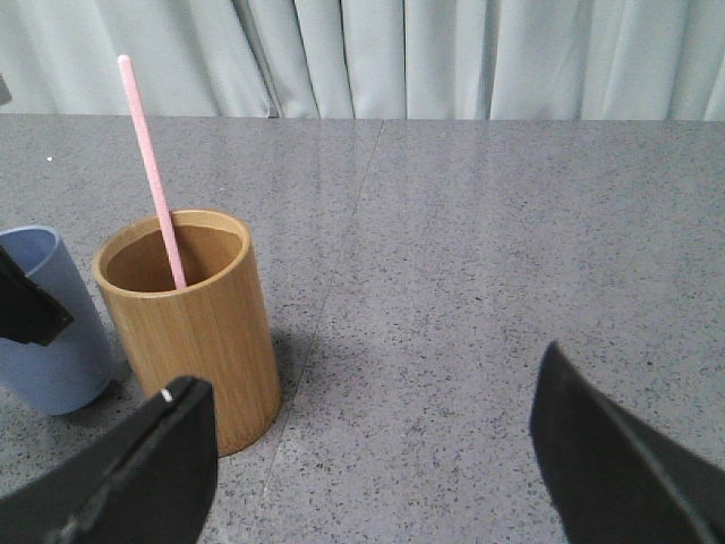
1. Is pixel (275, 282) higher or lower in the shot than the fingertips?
Higher.
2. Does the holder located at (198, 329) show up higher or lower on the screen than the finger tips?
Higher.
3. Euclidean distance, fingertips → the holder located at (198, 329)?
187 millimetres.
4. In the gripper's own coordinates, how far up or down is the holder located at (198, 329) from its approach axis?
62 millimetres down.
